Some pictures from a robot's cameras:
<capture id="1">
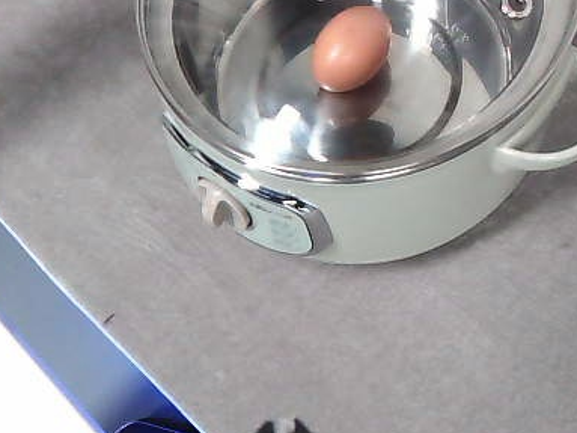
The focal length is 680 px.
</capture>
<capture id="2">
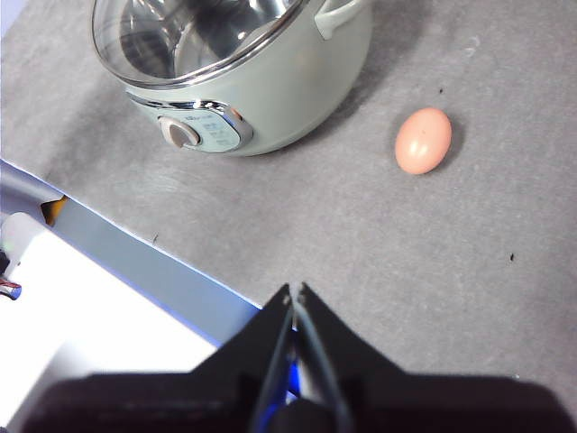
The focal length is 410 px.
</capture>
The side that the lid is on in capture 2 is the left.
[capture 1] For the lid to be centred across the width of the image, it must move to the left.
